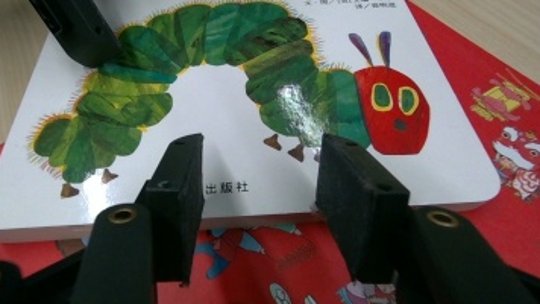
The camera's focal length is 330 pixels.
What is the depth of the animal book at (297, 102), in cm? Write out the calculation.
Physical span ~ 16.8 cm
Edge pixels: (14, 122), (453, 91)
Span in the image = sqrt((453 - 14)**2 + (122 - 91)**2) = 440 px
Distance = focal length * physical span / span in the image = 330 * 16.8 / 440 = 12.6 cm
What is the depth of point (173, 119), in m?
0.121
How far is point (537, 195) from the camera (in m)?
0.115
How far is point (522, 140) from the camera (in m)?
0.127
